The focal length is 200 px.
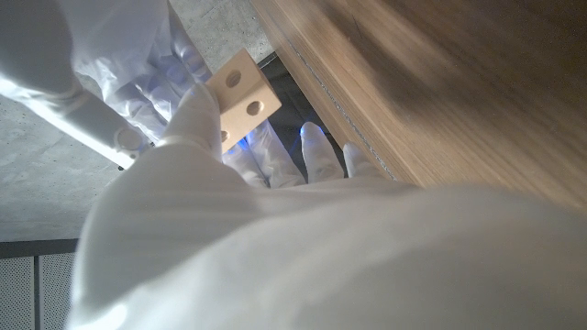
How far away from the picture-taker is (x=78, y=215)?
1109 mm

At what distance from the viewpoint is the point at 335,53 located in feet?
0.851

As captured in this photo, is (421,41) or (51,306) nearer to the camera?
(421,41)

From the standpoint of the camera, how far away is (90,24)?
0.400 feet

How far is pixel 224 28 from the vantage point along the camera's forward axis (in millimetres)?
713

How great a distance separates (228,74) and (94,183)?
1.258 metres

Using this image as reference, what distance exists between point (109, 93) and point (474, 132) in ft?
0.844

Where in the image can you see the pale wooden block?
(243, 99)

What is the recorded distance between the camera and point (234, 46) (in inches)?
30.57

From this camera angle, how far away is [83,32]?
121mm

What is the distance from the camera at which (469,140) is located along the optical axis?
134mm

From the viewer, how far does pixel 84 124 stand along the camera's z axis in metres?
0.110

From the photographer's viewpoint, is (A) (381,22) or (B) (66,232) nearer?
(A) (381,22)

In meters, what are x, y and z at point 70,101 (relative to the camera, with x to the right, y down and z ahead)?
(-0.113, -0.033, 0.106)

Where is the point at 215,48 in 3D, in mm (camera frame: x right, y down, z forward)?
(-269, -414, 752)

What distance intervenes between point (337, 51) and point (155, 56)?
0.194 m

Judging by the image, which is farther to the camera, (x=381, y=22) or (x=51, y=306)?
(x=51, y=306)

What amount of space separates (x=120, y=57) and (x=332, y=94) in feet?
1.008
